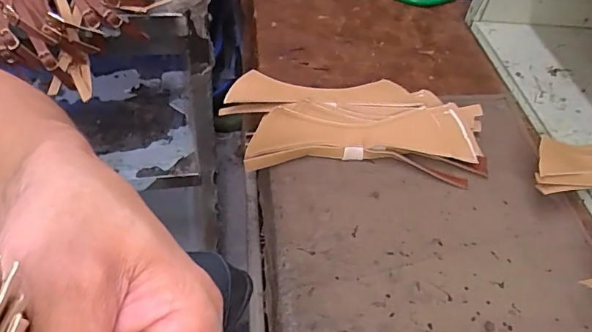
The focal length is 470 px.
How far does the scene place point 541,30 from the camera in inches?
24.69

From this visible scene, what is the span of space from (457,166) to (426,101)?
71 mm

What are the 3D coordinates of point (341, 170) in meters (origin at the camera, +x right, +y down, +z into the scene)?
(0.044, 0.004, 0.444)

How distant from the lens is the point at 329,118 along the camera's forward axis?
446mm

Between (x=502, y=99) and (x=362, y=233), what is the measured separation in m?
0.264

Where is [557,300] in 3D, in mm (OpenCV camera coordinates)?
(208, 107, 370)

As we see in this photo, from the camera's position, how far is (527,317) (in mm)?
359

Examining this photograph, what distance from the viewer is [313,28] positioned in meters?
0.608

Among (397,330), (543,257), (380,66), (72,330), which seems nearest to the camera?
(72,330)

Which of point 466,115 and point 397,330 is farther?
point 466,115

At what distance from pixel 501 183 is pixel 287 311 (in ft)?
0.799

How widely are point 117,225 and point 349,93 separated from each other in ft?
1.178

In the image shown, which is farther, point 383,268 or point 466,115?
point 466,115

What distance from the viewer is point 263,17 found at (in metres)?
0.618

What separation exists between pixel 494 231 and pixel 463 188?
0.051 meters

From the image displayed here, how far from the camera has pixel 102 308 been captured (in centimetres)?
13.7

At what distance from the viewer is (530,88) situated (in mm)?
539

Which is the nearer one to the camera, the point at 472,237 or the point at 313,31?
the point at 472,237

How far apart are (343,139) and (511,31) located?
33.6cm

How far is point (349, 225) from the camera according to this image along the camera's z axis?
1.318 ft

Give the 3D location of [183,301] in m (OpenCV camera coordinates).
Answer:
(-0.036, 0.044, 0.150)

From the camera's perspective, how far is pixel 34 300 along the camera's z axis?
0.421 feet

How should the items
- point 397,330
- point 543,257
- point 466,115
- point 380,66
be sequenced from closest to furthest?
point 397,330
point 543,257
point 466,115
point 380,66
